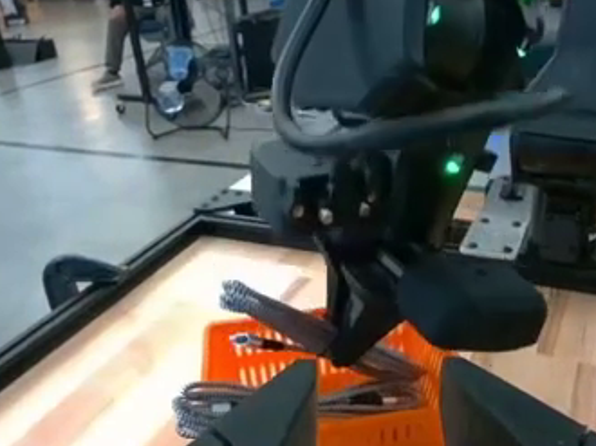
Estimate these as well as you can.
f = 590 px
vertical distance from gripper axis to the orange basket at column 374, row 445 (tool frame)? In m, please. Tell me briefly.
About 0.144 meters down.

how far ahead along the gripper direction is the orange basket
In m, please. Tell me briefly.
It's 0.178 meters.

